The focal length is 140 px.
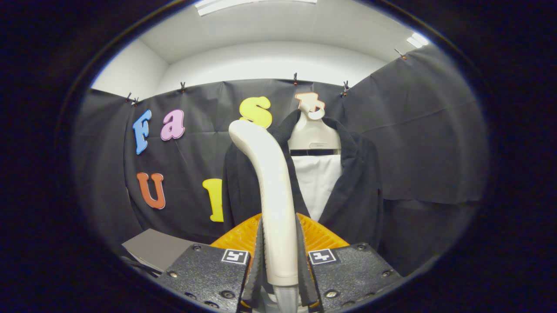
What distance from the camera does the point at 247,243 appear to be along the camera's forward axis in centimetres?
8.1

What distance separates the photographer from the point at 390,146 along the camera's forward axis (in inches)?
19.21

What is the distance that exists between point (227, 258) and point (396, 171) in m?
0.659

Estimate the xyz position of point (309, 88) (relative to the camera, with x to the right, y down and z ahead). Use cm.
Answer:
(18.6, -56.3, 84.8)

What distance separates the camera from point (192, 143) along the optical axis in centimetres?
67.4

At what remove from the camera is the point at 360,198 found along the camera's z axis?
279mm

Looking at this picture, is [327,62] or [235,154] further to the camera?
[327,62]

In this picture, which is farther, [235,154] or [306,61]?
[306,61]

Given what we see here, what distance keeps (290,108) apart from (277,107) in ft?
0.247

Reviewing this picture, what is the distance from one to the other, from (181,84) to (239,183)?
3.089ft

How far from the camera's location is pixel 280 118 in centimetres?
77.4

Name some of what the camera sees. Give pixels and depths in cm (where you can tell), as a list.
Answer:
- dark jacket (357, 191): 28.1 cm
- garment steamer (270, 182): 11.7 cm
- white panel (317, 182): 28.6 cm
- pale hanger (314, 134)
- grey flat box (152, 248)

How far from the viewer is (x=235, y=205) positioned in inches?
11.31

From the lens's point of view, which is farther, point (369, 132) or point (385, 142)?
point (369, 132)

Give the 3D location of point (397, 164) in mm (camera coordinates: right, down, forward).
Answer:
(497, 26, 448)

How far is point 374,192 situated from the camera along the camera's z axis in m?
0.286

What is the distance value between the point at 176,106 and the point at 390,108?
1.207 m

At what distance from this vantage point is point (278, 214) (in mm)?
105
